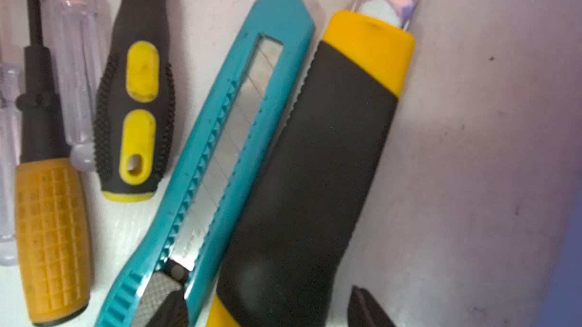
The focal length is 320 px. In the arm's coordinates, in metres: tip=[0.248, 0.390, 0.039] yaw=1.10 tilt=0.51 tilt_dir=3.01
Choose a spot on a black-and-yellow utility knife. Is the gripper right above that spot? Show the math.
Black-and-yellow utility knife: at (318, 157)
Spot straight below the gripper: (264, 291)
Offset right in the image ≈ 0.018 m
Offset up in the image ≈ 0.040 m
Image right, in the arm's axes = (cos(yaw), sin(yaw)) = (cos(1.10), sin(1.10)) = (0.454, 0.891)
Image up, in the arm's axes = (-sin(yaw), cos(yaw)) = (-0.891, 0.454)
Move = offset right * image right + offset up * image up = 0.018 * (0.454, 0.891) + 0.040 * (-0.891, 0.454) = (-0.027, 0.034) m
Goal = tip + move = (0.248, 0.390) + (-0.027, 0.034) = (0.221, 0.424) m
Distance to move = sqrt((-0.027)^2 + 0.034^2) = 0.043 m
Lined up (within 0.02 m)? 0.043 >= 0.02, so no
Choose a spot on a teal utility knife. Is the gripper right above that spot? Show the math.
Teal utility knife: at (209, 161)
Spot straight below the gripper: (264, 291)
Offset right in the image ≈ -0.024 m
Offset up in the image ≈ 0.037 m
Image right, in the arm's axes = (cos(yaw), sin(yaw)) = (cos(1.10), sin(1.10)) = (0.454, 0.891)
Image up, in the arm's axes = (-sin(yaw), cos(yaw)) = (-0.891, 0.454)
Move = offset right * image right + offset up * image up = -0.024 * (0.454, 0.891) + 0.037 * (-0.891, 0.454) = (-0.044, -0.005) m
Goal = tip + move = (0.248, 0.390) + (-0.044, -0.005) = (0.204, 0.385) m
Distance to move = sqrt((-0.044)^2 + (-0.005)^2) = 0.044 m
Lined up (within 0.02 m)? 0.044 >= 0.02, so no
